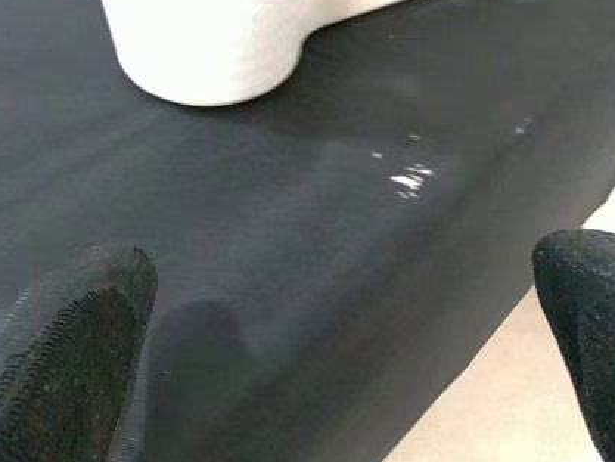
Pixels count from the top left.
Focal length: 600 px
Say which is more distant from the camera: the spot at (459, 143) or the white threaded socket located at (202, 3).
the spot at (459, 143)

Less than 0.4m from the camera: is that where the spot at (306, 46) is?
yes

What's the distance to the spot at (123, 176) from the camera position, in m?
0.155m

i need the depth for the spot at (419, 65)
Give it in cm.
19.4cm

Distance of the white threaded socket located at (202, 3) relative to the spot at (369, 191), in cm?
6.5cm

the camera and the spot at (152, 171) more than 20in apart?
no

